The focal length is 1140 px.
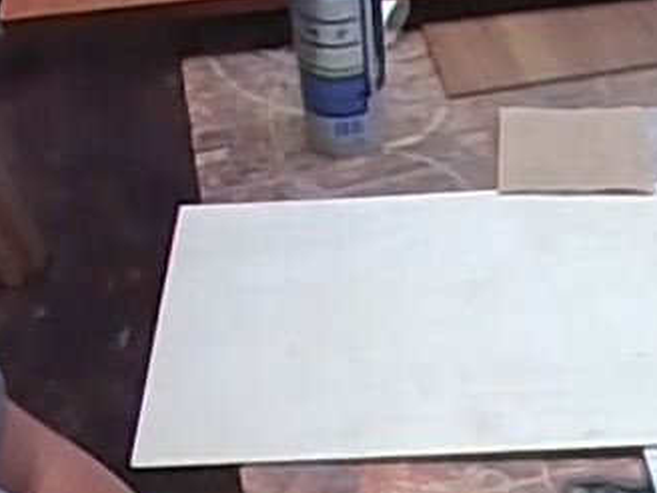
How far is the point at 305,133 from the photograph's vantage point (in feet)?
2.822

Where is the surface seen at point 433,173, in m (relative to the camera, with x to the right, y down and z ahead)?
(0.077, -0.054, 0.834)

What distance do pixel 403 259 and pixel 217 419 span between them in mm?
167

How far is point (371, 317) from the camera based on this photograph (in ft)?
2.415

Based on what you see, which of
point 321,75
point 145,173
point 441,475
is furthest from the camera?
point 145,173

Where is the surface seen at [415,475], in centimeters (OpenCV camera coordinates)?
(5.0, 13.2, 66.2)

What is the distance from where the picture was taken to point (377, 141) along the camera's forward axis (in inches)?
34.68

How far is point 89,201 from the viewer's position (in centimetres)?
220.5

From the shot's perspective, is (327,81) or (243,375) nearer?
(243,375)

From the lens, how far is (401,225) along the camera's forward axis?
31.04 inches

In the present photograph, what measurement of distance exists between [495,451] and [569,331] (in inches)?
3.92

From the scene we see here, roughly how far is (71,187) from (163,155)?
17.7 centimetres

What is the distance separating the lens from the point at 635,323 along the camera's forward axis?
0.715 m

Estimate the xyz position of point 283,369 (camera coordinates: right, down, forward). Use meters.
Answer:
(-0.028, 0.077, 0.725)

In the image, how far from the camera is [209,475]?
67.7cm

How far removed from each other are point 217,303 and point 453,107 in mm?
260

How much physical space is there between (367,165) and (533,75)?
162 mm

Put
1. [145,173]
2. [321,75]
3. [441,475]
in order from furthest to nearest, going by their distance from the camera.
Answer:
[145,173]
[321,75]
[441,475]

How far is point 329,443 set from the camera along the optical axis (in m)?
0.673

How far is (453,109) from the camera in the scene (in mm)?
894

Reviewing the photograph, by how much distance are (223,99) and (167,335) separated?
0.778 feet

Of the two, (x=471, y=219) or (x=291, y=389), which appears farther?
(x=471, y=219)

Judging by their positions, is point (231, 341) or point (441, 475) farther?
point (231, 341)
